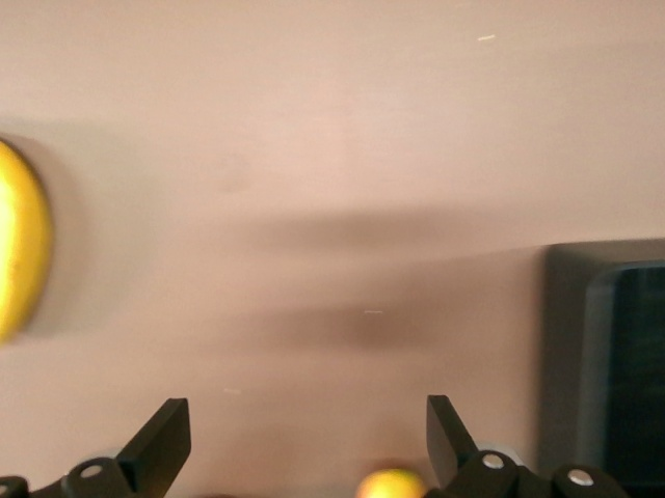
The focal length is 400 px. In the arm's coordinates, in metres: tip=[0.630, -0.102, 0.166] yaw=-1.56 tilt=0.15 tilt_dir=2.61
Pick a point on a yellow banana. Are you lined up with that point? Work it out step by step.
Yellow banana: at (26, 228)
Going straight down, the gripper lands at: (339, 284)
Error right in the picture ≈ -0.252 m
Error up in the picture ≈ 0.050 m
Picture right, in the arm's axes = (cos(yaw), sin(yaw)) = (cos(-1.56), sin(-1.56)) = (0.011, -1.000)
Picture up, in the arm's axes = (-sin(yaw), cos(yaw)) = (1.000, 0.011)
Move = error right * picture right + error up * picture up = -0.252 * (0.011, -1.000) + 0.050 * (1.000, 0.011) = (0.047, 0.253) m
New position = tip + move = (0.630, -0.102) + (0.047, 0.253) = (0.677, 0.151) m
Length of the move = sqrt(0.047^2 + 0.253^2) = 0.257 m
Lined up (within 0.02 m)? 0.257 >= 0.02, so no
